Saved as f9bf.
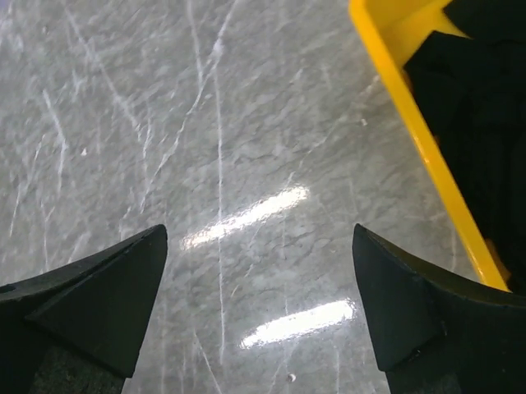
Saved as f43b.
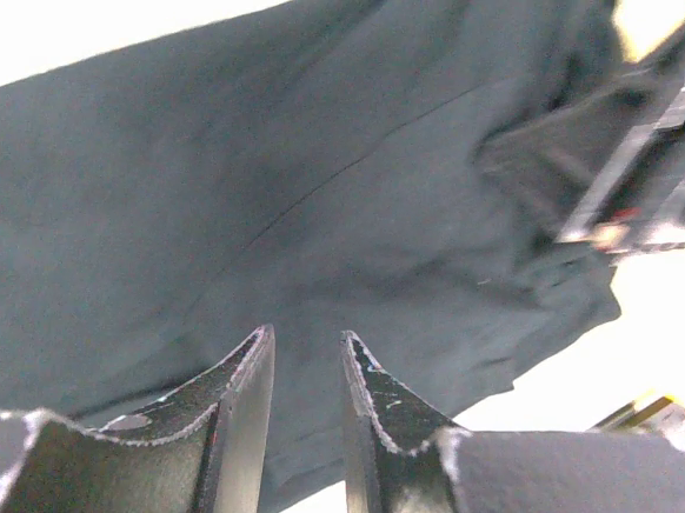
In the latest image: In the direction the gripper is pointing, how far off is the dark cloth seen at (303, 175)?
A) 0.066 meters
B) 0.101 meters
B

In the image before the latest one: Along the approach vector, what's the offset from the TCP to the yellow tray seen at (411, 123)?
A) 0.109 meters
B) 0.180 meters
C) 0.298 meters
A

